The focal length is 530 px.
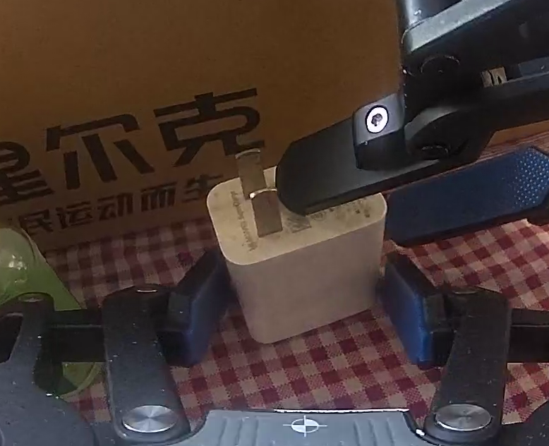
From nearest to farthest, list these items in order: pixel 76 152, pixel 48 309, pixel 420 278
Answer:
pixel 48 309 → pixel 420 278 → pixel 76 152

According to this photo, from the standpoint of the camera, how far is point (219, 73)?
13.5 centimetres

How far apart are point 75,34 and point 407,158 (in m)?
0.082

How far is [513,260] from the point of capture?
158 mm

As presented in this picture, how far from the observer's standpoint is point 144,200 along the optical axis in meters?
0.167

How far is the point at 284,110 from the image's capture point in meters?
0.150

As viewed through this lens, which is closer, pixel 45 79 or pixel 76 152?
pixel 45 79

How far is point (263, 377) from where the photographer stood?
0.483 feet

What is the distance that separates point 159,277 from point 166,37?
0.079m

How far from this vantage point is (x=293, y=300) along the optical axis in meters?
0.134

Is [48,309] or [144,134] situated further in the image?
[144,134]

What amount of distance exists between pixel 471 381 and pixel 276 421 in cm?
2.9

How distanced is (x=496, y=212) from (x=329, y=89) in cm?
5.8

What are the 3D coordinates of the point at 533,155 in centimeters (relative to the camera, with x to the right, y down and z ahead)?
(6.4, -1.5, 12.0)

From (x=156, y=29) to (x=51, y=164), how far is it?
0.055 meters

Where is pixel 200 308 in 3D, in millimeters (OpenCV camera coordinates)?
(-16, 18, 111)

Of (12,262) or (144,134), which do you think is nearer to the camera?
(12,262)

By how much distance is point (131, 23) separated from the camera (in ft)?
0.384

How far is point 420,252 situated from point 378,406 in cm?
5.3

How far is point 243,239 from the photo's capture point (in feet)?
0.394

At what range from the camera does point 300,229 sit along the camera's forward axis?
11.8 cm

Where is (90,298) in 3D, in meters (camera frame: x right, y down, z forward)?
(-0.060, 0.026, 0.165)

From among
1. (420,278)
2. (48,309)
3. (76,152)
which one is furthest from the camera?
(76,152)
